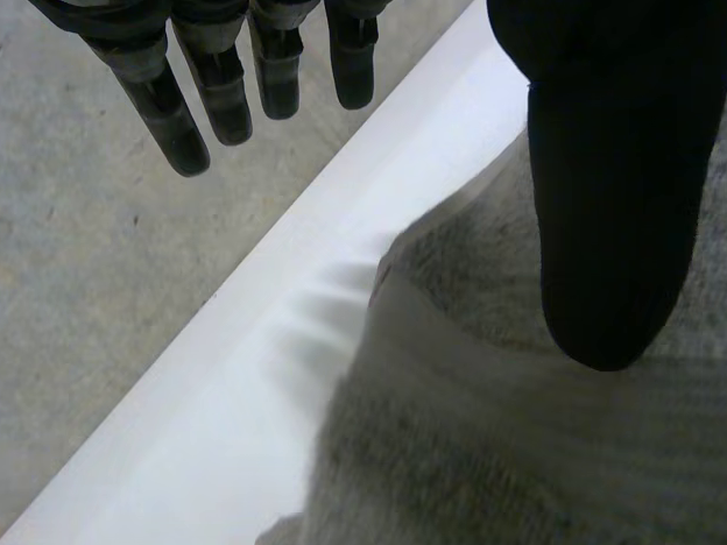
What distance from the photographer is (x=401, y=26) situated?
552 mm

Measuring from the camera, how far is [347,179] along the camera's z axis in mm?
404

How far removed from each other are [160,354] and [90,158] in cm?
18.9

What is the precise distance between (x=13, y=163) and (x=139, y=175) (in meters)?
0.094

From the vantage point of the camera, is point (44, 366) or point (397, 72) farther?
point (397, 72)

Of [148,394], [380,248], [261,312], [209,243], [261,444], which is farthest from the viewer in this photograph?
[209,243]

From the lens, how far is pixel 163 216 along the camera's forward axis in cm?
43.6

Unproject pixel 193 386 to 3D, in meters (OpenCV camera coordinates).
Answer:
(-0.116, 0.078, 0.314)

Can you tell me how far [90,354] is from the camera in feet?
1.354

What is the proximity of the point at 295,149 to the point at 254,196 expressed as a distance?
69 mm

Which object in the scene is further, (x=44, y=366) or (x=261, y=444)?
(x=44, y=366)

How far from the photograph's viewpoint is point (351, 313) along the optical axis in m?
0.230

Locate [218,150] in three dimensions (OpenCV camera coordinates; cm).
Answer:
(-14.4, -12.1, 45.5)

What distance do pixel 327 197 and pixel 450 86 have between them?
5.49 inches

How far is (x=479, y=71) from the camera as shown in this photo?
356mm

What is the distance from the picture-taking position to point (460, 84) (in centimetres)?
36.6

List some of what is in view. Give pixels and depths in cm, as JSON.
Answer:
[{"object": "grey concrete floor", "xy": [87, 281], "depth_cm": 40.9}]

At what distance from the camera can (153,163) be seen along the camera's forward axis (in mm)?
429
